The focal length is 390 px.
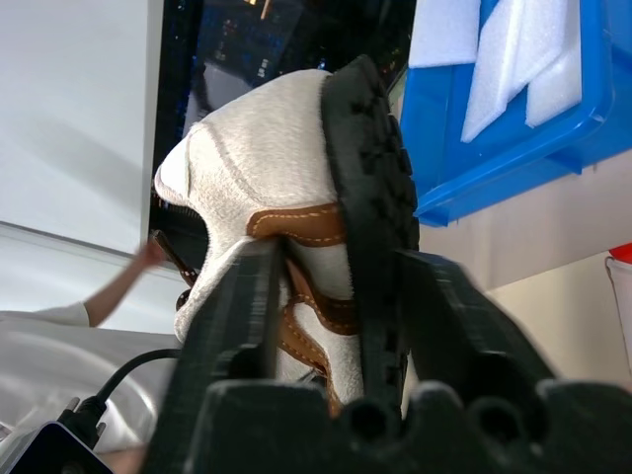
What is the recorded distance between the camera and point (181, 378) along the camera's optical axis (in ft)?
0.215

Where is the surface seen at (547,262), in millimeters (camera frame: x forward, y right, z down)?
(276, 169, 20)

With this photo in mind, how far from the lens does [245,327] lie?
68 millimetres

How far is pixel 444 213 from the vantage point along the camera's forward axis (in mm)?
377

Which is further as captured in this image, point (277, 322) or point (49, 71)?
point (49, 71)

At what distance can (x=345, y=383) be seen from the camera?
110 mm

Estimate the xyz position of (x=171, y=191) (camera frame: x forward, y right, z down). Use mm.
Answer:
(119, -43, -13)

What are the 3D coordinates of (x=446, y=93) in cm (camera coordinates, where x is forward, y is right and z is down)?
(46.4, 16.2, -17.0)

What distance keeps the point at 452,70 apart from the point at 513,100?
0.141 m

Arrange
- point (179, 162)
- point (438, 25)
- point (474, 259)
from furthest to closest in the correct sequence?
point (438, 25) > point (474, 259) > point (179, 162)

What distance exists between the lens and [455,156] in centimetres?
41.9

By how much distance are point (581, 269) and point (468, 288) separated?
0.222m

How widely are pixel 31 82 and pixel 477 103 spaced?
3.590 ft

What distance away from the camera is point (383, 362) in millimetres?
105

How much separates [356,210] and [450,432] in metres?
0.055

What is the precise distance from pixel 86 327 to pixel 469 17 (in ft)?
2.988

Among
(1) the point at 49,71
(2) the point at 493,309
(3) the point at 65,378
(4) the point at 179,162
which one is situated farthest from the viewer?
(1) the point at 49,71

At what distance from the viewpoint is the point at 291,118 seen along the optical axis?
0.105 meters

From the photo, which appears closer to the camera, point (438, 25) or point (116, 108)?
point (438, 25)

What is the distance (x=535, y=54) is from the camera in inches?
12.06

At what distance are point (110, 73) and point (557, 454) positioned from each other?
112.6 cm

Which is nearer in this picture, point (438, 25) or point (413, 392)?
point (413, 392)

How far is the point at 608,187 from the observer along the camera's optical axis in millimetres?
246
